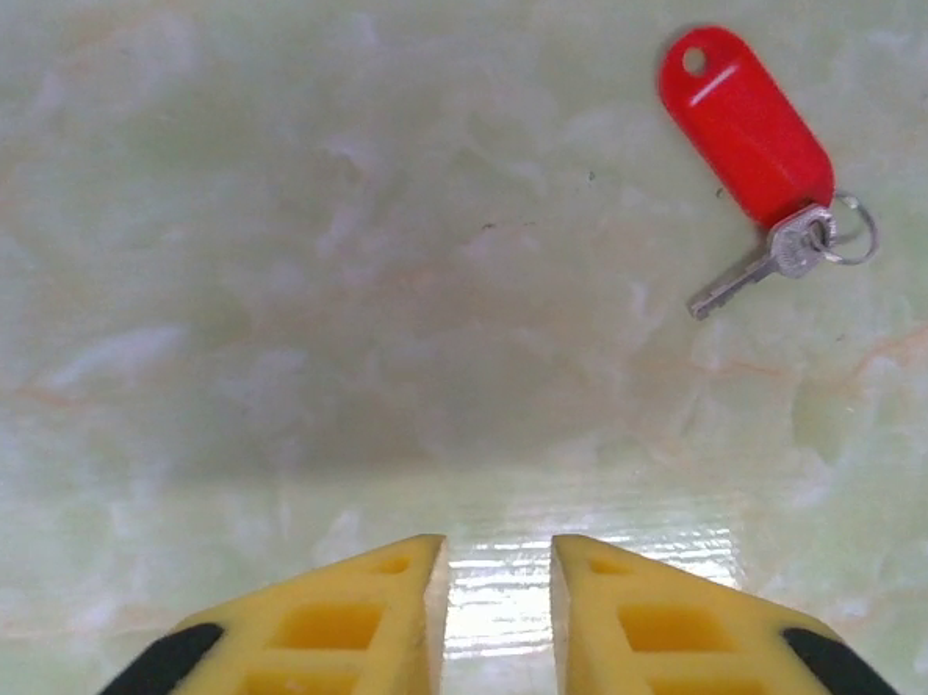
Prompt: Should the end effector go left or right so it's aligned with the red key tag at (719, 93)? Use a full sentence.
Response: To reach the red key tag at (719, 93), the hand has to go right.

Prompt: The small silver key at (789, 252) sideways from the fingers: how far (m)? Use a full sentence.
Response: Measured left/right from the fingertips, the small silver key at (789, 252) sits 0.064 m right.

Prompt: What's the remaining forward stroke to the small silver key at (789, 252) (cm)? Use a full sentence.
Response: The along-axis distance from the fingertips to the small silver key at (789, 252) works out to 6.0 cm.

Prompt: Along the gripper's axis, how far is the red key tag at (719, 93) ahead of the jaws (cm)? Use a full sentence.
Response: Moving straight along its axis, the tool tip reaches the level of the red key tag at (719, 93) after 7.1 cm.

